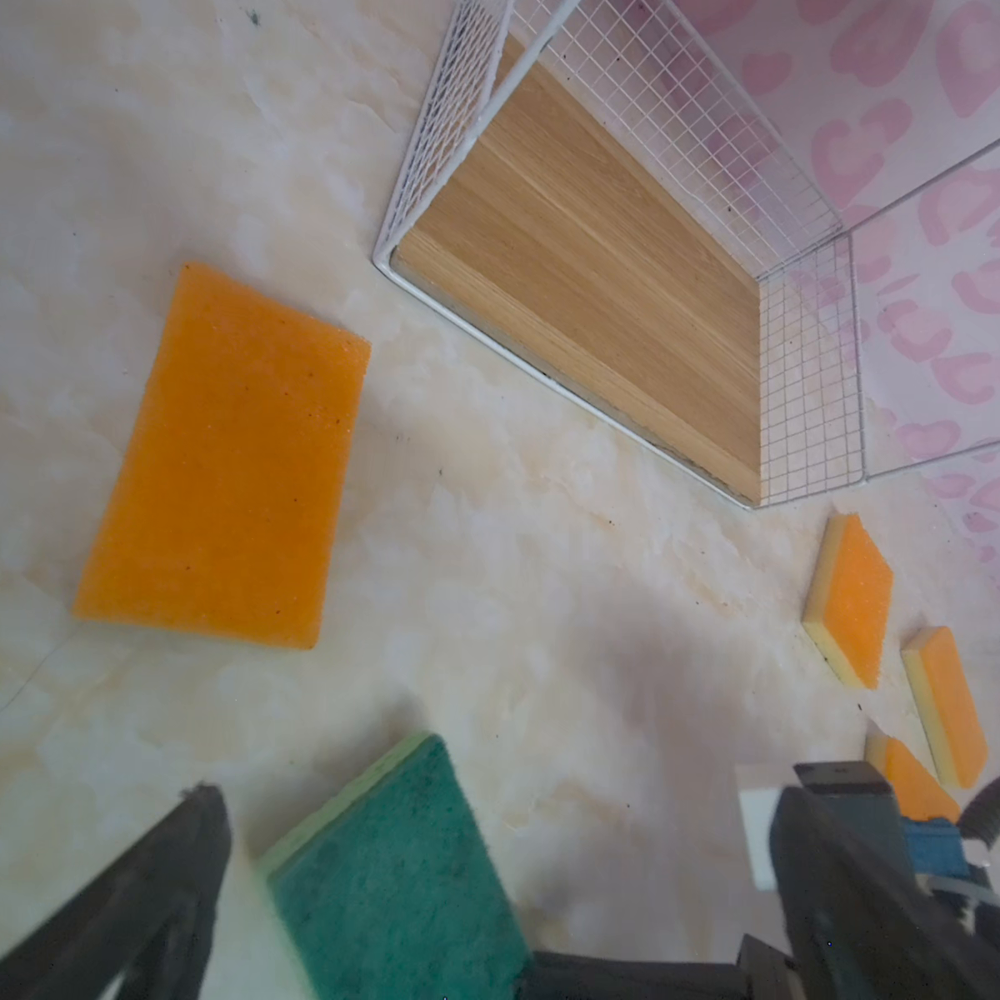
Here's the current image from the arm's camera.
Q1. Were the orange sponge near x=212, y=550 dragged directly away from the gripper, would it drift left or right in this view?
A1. left

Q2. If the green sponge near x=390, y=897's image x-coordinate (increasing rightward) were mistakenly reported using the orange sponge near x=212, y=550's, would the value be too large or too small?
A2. too small

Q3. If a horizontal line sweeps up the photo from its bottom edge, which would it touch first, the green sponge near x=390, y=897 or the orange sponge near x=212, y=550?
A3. the green sponge

